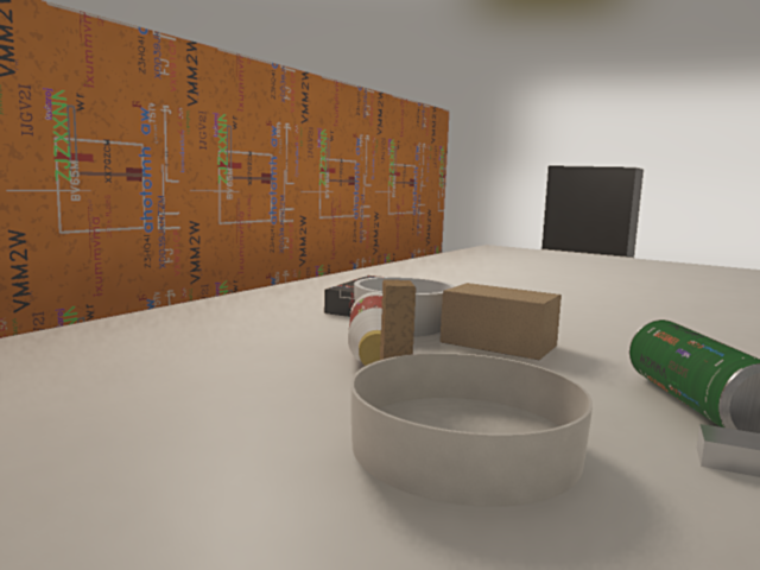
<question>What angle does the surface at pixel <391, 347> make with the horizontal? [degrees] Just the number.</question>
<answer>90</answer>
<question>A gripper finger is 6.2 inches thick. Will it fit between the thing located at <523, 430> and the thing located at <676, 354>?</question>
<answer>Nope.</answer>
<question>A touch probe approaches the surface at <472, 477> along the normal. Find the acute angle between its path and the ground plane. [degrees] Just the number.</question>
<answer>3</answer>
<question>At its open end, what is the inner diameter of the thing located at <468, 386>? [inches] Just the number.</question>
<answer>5.5</answer>
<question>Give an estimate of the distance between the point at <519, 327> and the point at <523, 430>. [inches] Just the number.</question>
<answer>7.8</answer>
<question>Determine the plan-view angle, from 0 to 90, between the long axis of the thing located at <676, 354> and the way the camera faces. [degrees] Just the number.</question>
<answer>4</answer>
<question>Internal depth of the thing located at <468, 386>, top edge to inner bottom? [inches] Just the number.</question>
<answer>1.3</answer>
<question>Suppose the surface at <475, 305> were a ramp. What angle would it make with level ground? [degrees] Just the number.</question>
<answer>90</answer>
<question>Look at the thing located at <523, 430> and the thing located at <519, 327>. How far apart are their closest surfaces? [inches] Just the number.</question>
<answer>5.7</answer>
